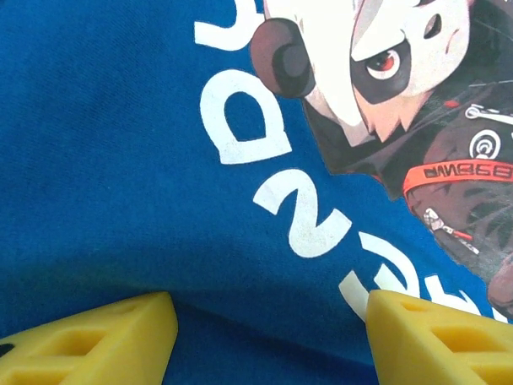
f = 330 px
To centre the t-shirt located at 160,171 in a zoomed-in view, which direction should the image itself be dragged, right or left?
right
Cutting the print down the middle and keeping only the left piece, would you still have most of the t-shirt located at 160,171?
yes
